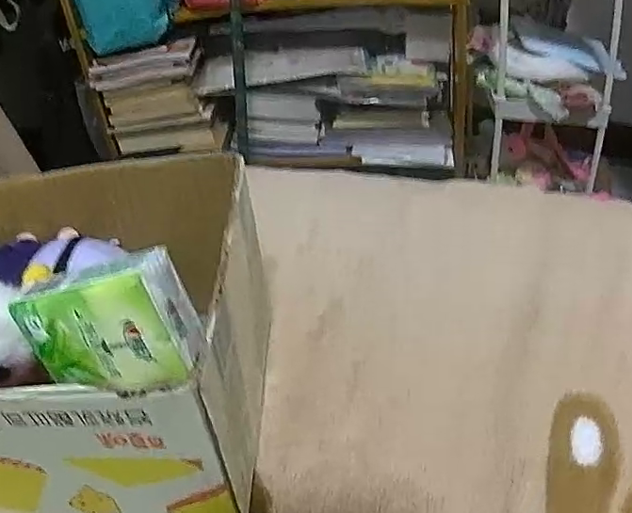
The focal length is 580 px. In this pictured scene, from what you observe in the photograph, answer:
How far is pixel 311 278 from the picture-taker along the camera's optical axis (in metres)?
0.378

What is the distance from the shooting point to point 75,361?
22.6 cm

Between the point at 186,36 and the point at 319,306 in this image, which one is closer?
the point at 319,306

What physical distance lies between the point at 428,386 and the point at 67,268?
196 millimetres

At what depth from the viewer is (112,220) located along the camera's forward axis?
0.980ft

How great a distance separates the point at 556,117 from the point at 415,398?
0.687 meters

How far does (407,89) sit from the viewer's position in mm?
1042

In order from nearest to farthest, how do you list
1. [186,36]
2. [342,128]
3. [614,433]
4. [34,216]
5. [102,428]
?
[102,428]
[614,433]
[34,216]
[186,36]
[342,128]

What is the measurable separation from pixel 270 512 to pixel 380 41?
3.185 ft

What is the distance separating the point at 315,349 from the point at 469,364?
0.088 metres

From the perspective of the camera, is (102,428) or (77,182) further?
(77,182)

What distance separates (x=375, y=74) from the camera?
103.5cm

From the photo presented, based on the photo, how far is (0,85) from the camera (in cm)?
98.4

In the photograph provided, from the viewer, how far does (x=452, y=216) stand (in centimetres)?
42.5

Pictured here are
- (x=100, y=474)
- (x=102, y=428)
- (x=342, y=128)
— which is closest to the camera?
(x=102, y=428)

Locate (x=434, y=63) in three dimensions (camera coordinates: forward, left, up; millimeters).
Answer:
(1049, -229, 370)

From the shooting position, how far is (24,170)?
40.96 inches

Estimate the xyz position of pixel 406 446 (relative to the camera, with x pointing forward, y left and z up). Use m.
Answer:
(0.275, -0.046, -0.092)

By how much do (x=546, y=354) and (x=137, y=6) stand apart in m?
0.868

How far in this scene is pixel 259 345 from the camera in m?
0.297

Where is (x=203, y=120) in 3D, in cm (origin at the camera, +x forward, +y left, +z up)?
(106.9, 20.3, 26.1)

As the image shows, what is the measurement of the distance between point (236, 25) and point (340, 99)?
26.5 centimetres

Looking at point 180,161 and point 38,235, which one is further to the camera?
point 38,235
